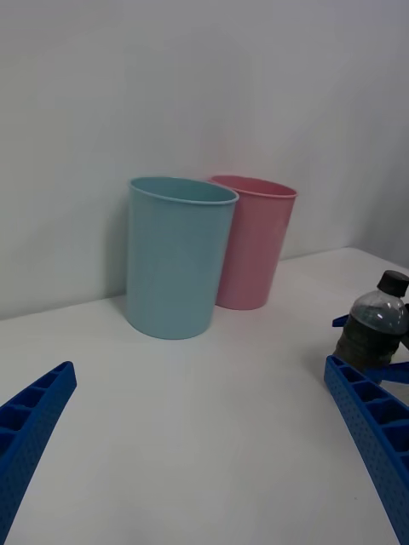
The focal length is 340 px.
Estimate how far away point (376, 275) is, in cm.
88.5
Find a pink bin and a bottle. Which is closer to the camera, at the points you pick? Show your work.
Pink bin: pixel (250, 243), depth ≈ 55.2 cm
Bottle: pixel (376, 328), depth ≈ 41.3 cm
Compare the depths: 41.3 < 55.2
Answer: bottle
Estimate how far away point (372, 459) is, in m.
0.104
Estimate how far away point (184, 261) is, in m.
0.442
